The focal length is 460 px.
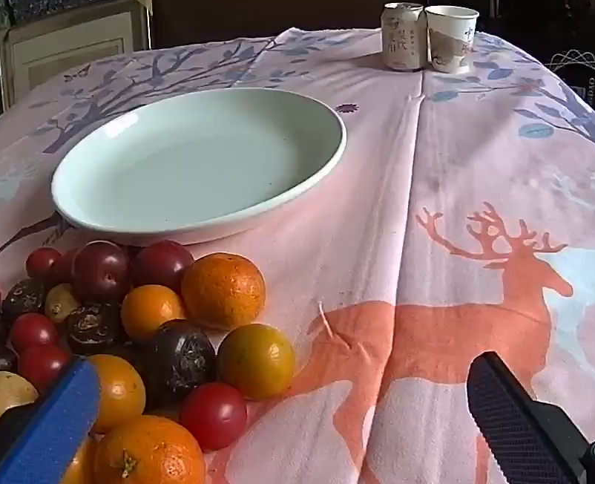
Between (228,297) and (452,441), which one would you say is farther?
(228,297)

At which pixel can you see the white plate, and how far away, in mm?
(202, 170), 400 mm

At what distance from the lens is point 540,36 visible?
43.32 inches

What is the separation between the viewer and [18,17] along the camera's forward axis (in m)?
1.398

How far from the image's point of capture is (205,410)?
18.6cm

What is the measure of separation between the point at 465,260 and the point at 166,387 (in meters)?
0.195

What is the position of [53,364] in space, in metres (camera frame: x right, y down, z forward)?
(-0.132, 0.067, 0.217)

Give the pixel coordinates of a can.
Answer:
(404, 36)

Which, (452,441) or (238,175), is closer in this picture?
(452,441)

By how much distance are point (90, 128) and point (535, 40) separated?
120.7cm

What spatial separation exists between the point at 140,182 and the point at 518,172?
332 mm

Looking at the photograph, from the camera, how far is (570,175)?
1.103 ft

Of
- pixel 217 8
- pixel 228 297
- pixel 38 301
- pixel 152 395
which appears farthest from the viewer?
pixel 217 8

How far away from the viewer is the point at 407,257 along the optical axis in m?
0.288

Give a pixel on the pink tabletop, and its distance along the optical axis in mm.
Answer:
(507, 185), 340 mm

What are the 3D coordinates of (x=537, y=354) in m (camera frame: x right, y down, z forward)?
(0.128, 0.060, 0.214)

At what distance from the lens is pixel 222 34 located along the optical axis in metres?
1.322

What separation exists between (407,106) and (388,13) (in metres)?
0.176

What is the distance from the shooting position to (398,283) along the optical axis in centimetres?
27.1

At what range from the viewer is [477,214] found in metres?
0.316
